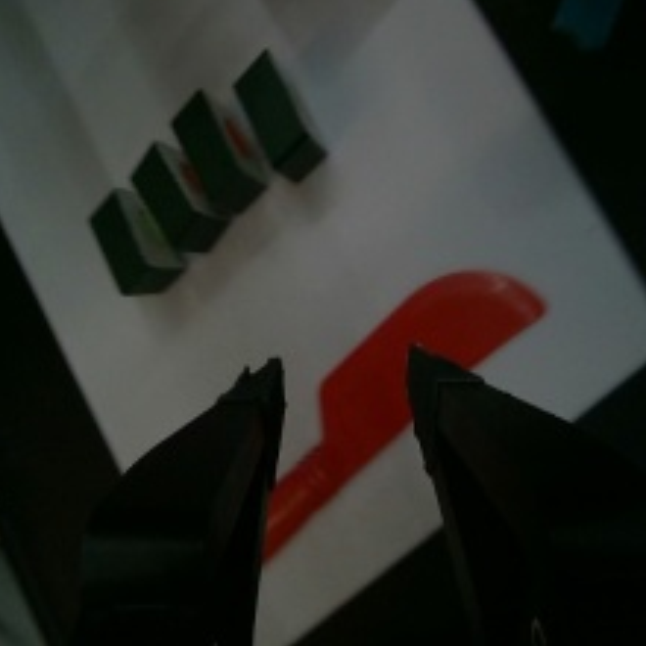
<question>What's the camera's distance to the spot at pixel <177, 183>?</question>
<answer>Roughly 21.9 centimeters from the viewpoint.</answer>
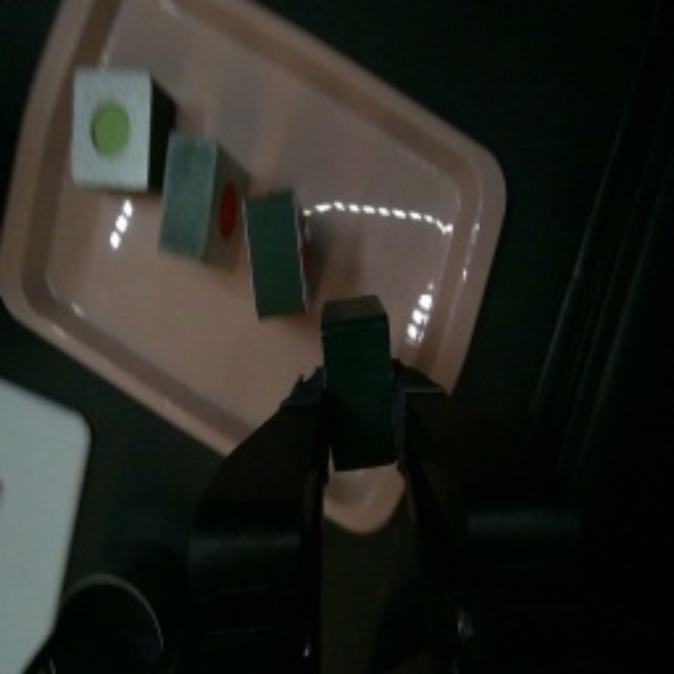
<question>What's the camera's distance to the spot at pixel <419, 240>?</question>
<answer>Roughly 18.3 centimeters from the viewpoint.</answer>
